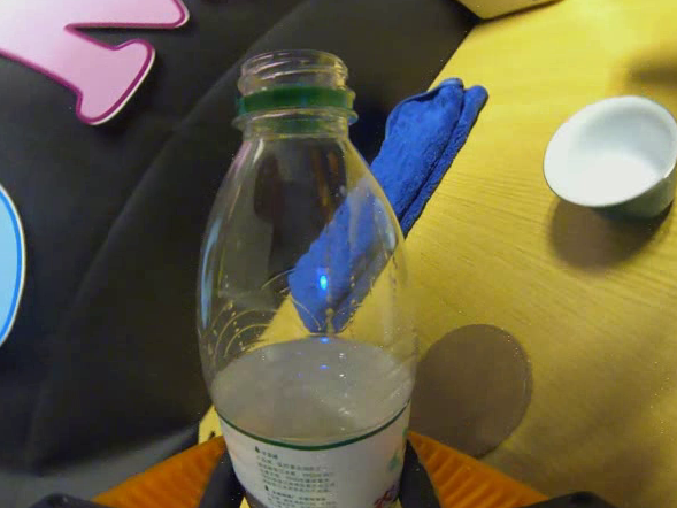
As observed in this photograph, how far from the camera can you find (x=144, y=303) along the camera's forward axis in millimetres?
427

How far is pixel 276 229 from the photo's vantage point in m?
0.085

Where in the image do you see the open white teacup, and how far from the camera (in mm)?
(614,155), 178 mm

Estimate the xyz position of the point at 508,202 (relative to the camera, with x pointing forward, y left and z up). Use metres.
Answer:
(0.270, -0.134, 0.046)

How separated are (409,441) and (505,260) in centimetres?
16.5

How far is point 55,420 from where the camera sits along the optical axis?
0.403 meters

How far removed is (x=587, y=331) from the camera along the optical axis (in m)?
0.162

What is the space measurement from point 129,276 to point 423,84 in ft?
1.703

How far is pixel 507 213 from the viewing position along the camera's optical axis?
265 mm

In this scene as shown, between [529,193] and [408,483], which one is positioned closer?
[408,483]

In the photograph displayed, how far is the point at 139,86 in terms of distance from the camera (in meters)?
0.329

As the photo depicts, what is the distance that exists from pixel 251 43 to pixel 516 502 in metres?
0.498

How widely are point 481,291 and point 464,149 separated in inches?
7.64

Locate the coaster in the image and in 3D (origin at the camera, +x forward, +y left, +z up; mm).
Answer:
[477,387], at (200, -84, -90)

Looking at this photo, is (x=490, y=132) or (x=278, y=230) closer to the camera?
(x=278, y=230)

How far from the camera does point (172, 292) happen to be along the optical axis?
0.442m

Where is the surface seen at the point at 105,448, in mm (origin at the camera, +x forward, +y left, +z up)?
(465, 400, -380)

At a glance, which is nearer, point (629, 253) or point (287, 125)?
point (287, 125)

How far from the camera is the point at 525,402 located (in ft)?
0.552
